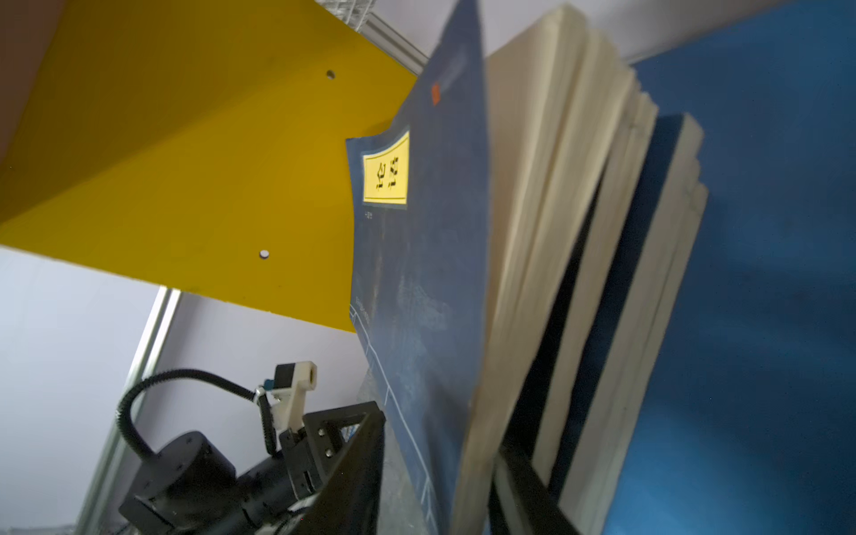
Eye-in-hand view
To aim the arm at the label, jog it 2.2 cm left and 5.7 cm up.
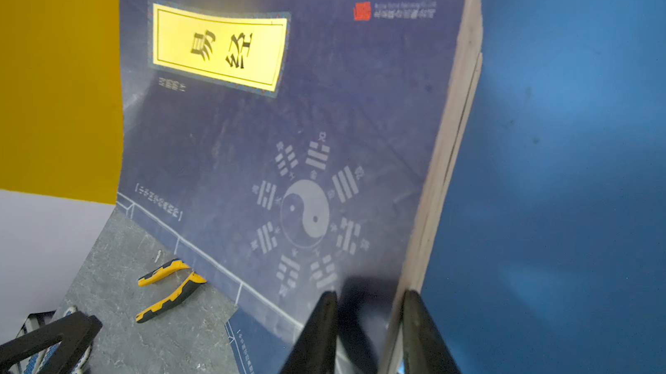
To aim the arm at the dark book, jog it 2.6 cm left and 5.6 cm up.
